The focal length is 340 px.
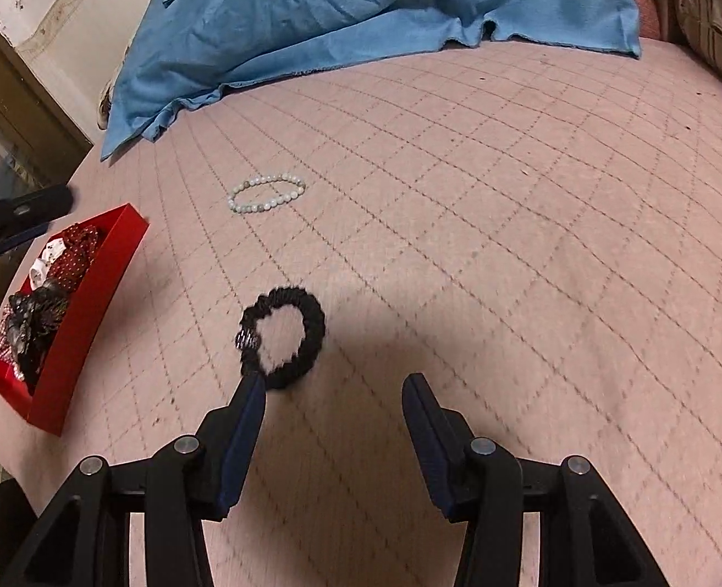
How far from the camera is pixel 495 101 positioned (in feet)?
0.787

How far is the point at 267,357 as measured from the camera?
17.6 cm

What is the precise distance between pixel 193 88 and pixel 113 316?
1.536ft

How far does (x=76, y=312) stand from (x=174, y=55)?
0.476m

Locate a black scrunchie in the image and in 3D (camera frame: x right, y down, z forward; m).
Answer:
(284,339), at (-0.042, 0.025, 0.179)

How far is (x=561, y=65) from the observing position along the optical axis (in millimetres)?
249

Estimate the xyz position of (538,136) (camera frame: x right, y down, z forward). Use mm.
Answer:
(133, -115, 205)

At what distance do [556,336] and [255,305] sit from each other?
0.166 meters

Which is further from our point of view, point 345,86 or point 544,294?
point 345,86

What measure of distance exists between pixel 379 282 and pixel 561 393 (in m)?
0.109

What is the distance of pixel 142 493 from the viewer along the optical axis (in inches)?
2.24

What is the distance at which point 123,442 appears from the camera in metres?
0.165

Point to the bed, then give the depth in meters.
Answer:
[503, 242], 0.171 meters

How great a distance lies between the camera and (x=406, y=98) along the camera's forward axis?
27.7 cm

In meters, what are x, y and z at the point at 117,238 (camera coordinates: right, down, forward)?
(-0.233, -0.054, 0.261)

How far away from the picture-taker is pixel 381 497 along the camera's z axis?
0.121m

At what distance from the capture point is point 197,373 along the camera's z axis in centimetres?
18.2

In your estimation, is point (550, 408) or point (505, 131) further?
point (505, 131)

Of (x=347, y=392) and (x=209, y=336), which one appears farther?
(x=209, y=336)
